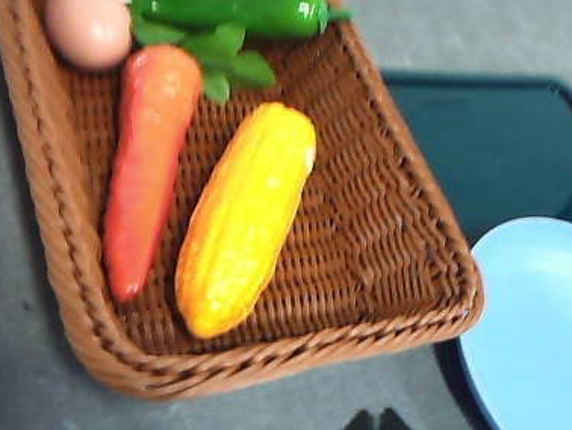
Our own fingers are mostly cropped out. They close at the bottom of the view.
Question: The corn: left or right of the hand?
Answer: left

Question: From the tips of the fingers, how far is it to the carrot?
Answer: 24.5 centimeters

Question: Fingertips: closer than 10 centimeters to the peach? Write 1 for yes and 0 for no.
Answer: 0

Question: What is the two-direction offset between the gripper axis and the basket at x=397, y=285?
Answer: right: 1.0 centimeters, down: 7.0 centimeters

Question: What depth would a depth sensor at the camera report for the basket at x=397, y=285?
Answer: 37.0 centimeters

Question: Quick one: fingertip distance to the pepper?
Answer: 34.1 centimeters

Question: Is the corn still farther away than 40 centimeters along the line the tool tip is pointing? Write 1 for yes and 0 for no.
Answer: 0

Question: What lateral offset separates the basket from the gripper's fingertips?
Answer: right: 1.0 centimeters

